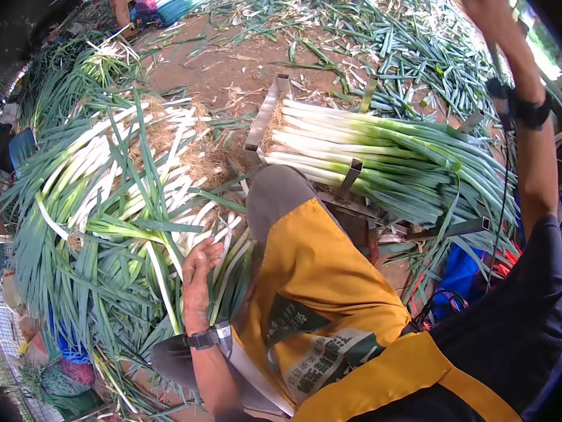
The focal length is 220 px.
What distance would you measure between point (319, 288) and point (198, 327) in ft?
0.780

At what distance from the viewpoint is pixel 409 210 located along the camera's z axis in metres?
0.556

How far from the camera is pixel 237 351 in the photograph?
0.407m

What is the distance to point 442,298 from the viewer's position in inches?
25.40

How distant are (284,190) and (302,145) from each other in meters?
0.319

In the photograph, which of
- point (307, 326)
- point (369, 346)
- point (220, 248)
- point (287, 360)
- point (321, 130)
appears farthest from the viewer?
point (321, 130)

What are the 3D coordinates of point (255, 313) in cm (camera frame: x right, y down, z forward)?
(-6.1, 25.1, 48.8)

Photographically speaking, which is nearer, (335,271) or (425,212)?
(335,271)

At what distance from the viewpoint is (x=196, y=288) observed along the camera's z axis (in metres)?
0.357

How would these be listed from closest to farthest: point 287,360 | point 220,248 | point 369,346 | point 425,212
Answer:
point 369,346
point 287,360
point 220,248
point 425,212

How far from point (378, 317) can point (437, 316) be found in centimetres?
61.1

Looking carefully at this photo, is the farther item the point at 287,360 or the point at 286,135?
the point at 286,135

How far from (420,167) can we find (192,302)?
634 millimetres

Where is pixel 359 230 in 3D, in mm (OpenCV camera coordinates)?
(288, 71, 759)

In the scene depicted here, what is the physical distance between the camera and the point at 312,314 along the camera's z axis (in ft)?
1.309

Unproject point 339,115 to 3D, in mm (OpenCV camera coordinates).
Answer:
(189, -300, 622)

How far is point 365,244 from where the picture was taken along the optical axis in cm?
76.4

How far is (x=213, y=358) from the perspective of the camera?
13.06 inches

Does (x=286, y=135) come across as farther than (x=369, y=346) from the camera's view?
Yes

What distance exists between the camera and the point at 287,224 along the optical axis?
368 millimetres

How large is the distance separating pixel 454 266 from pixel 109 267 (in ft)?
4.539

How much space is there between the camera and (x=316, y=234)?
14.33 inches

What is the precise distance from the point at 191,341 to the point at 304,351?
0.700 feet
